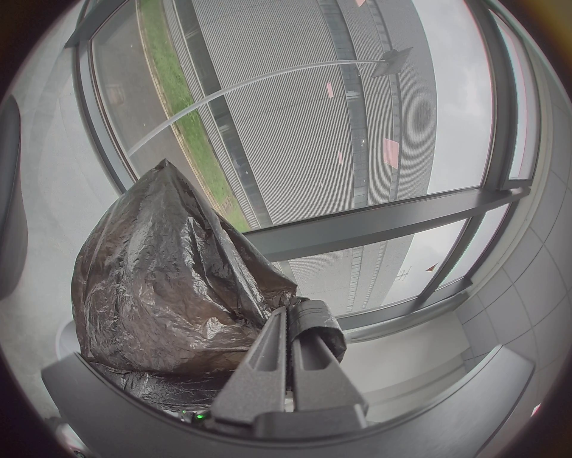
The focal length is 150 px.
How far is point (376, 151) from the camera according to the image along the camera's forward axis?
2.082ft

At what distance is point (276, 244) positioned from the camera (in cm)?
66.8

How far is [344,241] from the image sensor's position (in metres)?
0.595
